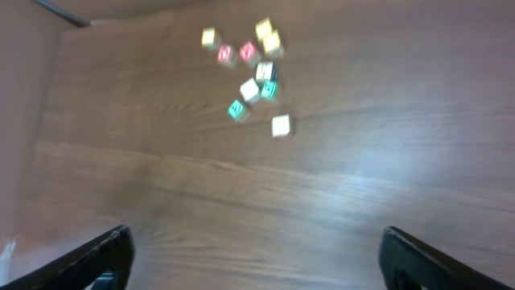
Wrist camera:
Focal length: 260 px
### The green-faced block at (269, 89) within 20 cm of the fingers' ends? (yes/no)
no

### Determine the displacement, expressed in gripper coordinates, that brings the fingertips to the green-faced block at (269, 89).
right 2.2 cm, then down 3.7 cm, then forward 40.2 cm

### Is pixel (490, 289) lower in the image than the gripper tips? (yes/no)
yes

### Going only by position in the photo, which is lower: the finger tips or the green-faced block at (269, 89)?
the finger tips

